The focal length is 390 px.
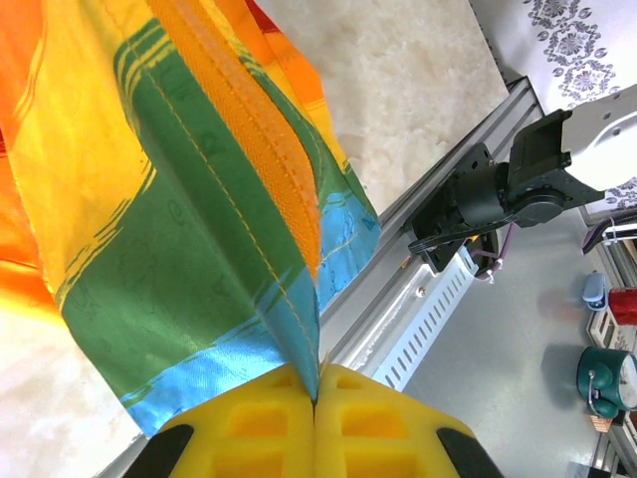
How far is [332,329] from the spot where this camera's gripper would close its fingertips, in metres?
0.257

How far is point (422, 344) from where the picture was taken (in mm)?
409

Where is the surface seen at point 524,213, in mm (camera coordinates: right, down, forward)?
(205, -28, 377)

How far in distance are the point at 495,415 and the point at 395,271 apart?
0.752 feet

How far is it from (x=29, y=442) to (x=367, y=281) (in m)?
0.276

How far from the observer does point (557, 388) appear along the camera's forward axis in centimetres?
55.7

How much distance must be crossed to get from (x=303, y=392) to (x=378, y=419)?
1.5 cm

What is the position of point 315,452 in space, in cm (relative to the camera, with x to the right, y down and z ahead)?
(0.0, 3.1, 5.8)

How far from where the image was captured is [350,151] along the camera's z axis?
38.6 centimetres

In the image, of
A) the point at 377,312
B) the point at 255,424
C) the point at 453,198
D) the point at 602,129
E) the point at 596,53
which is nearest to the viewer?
the point at 255,424

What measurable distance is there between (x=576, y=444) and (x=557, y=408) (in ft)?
0.236

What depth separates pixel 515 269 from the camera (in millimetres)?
533

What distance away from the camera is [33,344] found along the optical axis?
8.73 inches

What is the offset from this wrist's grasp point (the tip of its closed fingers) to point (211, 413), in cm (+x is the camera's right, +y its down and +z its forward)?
(-1.8, -0.4, -2.6)

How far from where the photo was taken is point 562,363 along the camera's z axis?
574 mm

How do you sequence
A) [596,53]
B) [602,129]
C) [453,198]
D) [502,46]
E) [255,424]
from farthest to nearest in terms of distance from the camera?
1. [502,46]
2. [596,53]
3. [453,198]
4. [602,129]
5. [255,424]

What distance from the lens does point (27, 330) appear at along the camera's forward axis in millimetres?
221

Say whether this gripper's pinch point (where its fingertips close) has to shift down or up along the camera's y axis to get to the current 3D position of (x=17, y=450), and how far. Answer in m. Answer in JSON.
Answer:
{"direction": "down", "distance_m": 0.080}

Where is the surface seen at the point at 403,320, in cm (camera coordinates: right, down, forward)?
(9.3, 7.9, 39.8)

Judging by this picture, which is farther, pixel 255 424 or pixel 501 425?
pixel 501 425

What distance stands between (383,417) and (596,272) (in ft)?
2.480

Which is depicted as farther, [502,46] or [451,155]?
[502,46]

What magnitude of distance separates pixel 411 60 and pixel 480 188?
6.99 inches

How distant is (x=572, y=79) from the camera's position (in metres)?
0.594

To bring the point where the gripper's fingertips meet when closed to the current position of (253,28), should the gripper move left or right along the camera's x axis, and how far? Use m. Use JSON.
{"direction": "left", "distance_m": 0.045}

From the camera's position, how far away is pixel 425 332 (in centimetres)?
41.3

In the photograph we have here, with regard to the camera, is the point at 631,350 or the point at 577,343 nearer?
the point at 577,343
